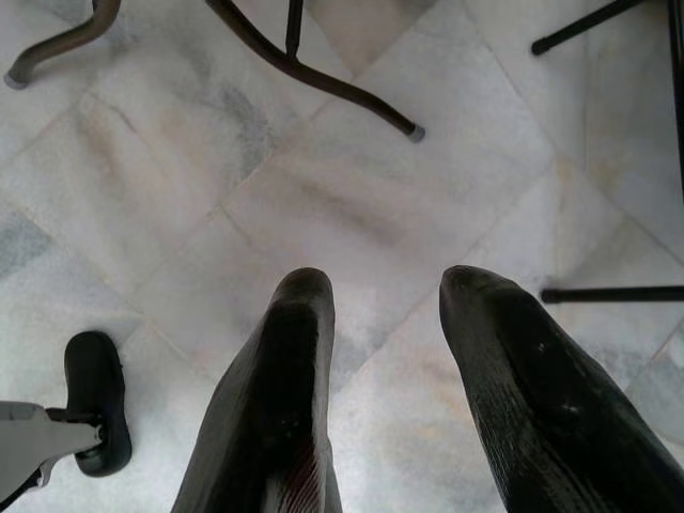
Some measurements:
Prompt: Estimate depth: point (113, 169).
(A) 0.384 m
(B) 0.653 m
Response: B

Prompt: Point (113, 169) from point (141, 464), distance?
(A) 0.878 m
(B) 0.433 m
(C) 1.779 m
(D) 0.214 m
Response: B

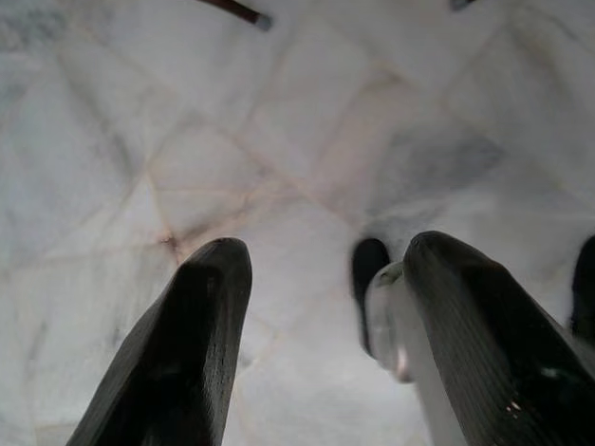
Prompt: Estimate depth: point (108, 181).
(A) 0.368 m
(B) 1.513 m
(C) 0.746 m
Response: C

Prompt: Point (269, 250) from point (123, 274), distance?
(A) 0.182 m
(B) 0.071 m
(C) 0.114 m
(D) 0.292 m
Response: D

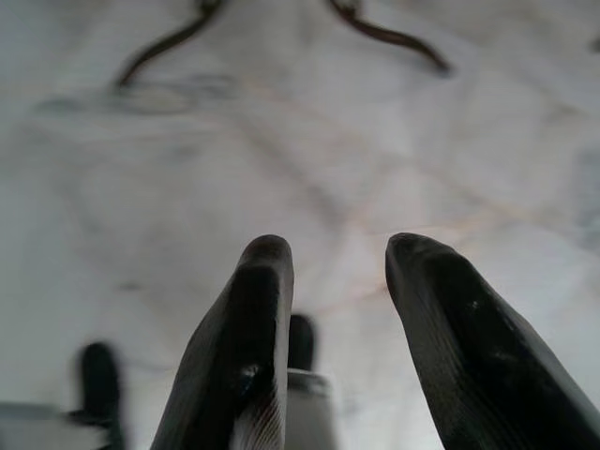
Prompt: Estimate depth: point (168, 169).
(A) 0.089 m
(B) 0.767 m
(C) 0.374 m
(D) 0.183 m
Response: B

Prompt: Point (552, 162) from point (523, 136), distance?
(A) 0.155 m
(B) 0.219 m
(C) 0.078 m
(D) 0.110 m
Response: C

